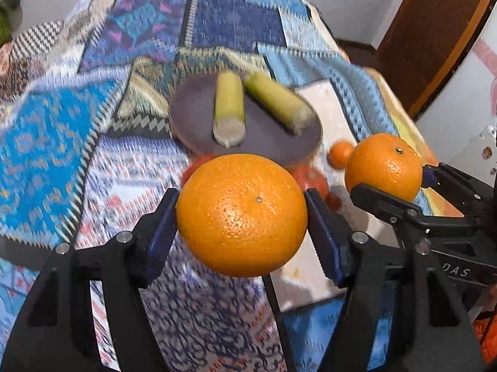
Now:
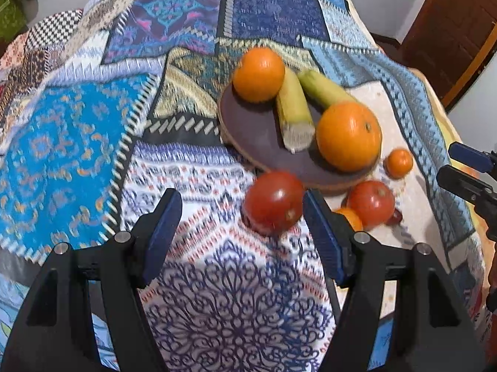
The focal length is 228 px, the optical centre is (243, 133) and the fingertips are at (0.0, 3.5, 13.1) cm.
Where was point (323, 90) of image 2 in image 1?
[265, 90]
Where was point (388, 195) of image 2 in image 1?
[319, 180]
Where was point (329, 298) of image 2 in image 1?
[261, 275]
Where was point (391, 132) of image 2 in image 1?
[338, 127]
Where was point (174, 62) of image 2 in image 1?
[137, 69]
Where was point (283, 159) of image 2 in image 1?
[220, 150]
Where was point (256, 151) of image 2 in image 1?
[197, 143]
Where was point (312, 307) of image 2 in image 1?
[243, 281]
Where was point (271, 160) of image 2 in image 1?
[208, 151]
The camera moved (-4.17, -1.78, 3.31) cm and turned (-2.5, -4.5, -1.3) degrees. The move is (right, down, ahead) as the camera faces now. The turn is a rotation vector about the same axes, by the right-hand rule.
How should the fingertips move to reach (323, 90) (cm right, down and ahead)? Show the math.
In image 1: (265, 90)
Lens distortion: too large to triangulate
Depth ≈ 26.2 cm
Right of the camera ≈ 9.7 cm
Down from the camera ≈ -5.2 cm
From the fingertips = (right, down, depth) - fingertips = (9.7, -5.2, 26.2) - (0.0, 3.5, 13.1) = (9.7, -8.7, 13.1) cm
Between the fingers? no
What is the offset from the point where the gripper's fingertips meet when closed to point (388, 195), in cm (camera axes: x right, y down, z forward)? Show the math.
In image 1: (319, 180)
Lens distortion: too large to triangulate
Depth ≈ 16.7 cm
Right of the camera ≈ 12.8 cm
Down from the camera ≈ 5.5 cm
From the fingertips = (right, down, depth) - fingertips = (12.8, 5.5, 16.7) - (0.0, 3.5, 13.1) = (12.8, 2.0, 3.6) cm
Between the fingers? no
